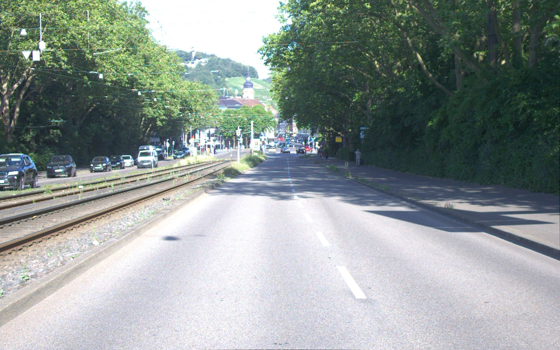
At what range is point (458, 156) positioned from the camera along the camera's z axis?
165 feet

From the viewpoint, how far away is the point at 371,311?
963 centimetres

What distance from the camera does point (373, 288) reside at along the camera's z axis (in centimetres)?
1127

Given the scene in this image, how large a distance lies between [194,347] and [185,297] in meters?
2.69

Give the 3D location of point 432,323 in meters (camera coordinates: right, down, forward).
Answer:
(1.40, 1.37, 9.07)

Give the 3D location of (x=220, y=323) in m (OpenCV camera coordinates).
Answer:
(-0.51, 1.34, 8.89)

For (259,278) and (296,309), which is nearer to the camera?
(296,309)

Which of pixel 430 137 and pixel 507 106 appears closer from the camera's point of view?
pixel 507 106

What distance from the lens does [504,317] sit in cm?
945

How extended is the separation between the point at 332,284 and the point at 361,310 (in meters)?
1.95

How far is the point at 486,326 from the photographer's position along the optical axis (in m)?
8.89

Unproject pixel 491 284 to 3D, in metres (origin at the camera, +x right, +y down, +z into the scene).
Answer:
(2.52, 1.33, 11.83)

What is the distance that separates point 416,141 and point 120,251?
2156 inches

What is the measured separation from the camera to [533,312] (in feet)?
31.9

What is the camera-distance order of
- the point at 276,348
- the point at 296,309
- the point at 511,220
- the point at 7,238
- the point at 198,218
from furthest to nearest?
the point at 198,218, the point at 511,220, the point at 7,238, the point at 296,309, the point at 276,348

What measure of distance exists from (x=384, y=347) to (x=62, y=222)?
44.9 ft

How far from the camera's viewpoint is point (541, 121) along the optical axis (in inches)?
1321

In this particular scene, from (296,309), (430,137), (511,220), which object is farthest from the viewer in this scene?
(430,137)

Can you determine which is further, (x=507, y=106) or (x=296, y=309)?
(x=507, y=106)

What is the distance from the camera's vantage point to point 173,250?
49.9ft

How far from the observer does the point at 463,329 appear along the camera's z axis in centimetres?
878

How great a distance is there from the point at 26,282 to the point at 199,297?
1.87 meters

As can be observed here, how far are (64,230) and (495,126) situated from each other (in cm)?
2627
